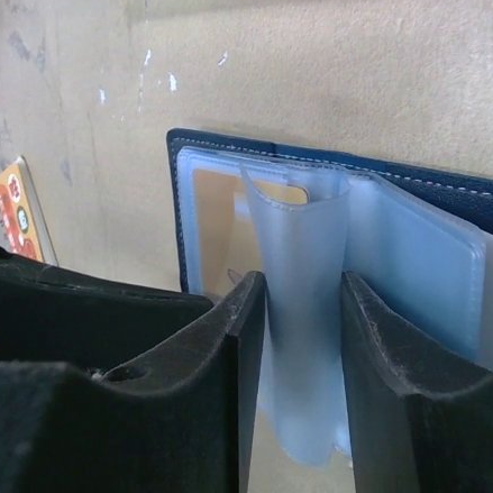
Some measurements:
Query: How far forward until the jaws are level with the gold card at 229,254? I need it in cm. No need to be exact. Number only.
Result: 2
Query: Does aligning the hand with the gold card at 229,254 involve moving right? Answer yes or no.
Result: no
